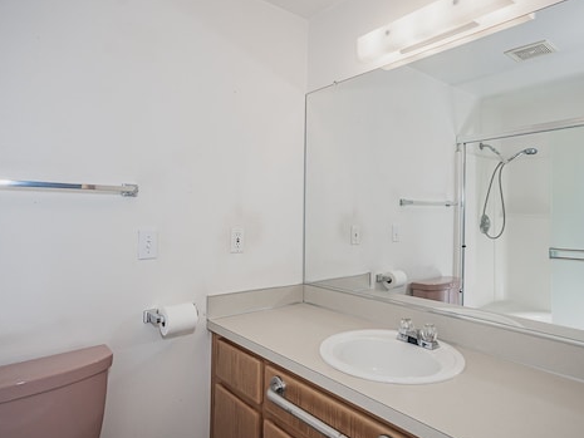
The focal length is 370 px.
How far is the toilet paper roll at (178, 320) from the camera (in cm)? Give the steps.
Edge pixels: (159, 318), (199, 318)
True span ~ 15.3 cm
Span in pixels = 199 - 159 = 40 px
Depth = focal length * true span / span in pixels = 370 * 15.3 / 40 = 141.5 cm
